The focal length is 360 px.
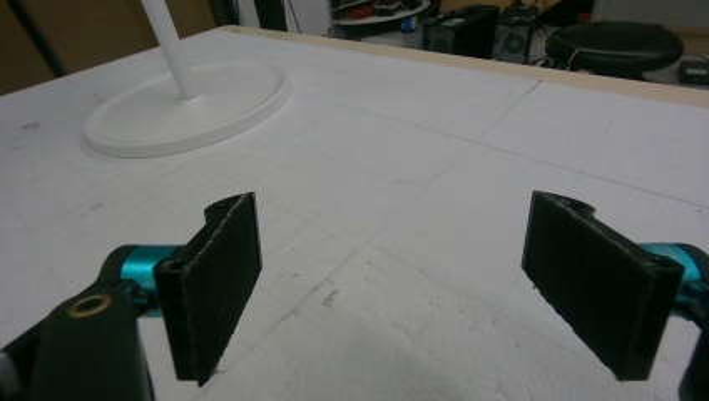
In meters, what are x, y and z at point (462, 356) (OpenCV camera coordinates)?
(0.043, 0.061, 0.142)

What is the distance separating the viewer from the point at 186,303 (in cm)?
6.6

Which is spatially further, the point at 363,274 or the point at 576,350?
the point at 363,274

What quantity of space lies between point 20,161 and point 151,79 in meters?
0.168

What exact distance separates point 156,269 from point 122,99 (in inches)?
16.30

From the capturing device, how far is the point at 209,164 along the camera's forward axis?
28.4 centimetres

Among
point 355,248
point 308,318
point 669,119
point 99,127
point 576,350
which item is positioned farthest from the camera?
point 99,127

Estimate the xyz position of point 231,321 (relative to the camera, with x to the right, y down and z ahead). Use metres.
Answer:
(-0.028, 0.028, 0.084)

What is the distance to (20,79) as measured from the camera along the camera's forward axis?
1.282m

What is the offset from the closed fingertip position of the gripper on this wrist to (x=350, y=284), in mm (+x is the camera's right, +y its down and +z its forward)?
(-10, 32, 64)

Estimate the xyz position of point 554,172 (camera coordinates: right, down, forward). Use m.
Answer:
(0.125, -0.018, 0.225)

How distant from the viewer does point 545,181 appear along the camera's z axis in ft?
0.720

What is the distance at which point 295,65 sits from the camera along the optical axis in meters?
0.448

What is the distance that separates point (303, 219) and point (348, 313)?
73 millimetres

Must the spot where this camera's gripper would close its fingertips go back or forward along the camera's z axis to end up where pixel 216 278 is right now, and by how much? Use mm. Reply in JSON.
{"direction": "back", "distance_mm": 35}

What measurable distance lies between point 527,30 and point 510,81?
1.385 m

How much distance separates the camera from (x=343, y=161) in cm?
26.4

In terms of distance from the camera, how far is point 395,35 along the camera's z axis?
8.310 ft

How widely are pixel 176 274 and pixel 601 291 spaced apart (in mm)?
84

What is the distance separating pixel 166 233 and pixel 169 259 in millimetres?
173

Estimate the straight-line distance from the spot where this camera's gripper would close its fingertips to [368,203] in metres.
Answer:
0.111

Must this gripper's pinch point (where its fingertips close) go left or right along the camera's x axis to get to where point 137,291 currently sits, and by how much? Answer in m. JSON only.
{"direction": "left", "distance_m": 0.052}

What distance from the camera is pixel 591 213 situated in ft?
0.278

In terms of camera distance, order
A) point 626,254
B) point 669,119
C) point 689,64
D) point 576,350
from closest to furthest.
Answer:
point 626,254 < point 576,350 < point 669,119 < point 689,64

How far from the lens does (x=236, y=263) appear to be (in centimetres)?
8.7

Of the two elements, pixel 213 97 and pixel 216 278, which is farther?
pixel 213 97

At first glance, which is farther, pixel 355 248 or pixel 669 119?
pixel 669 119
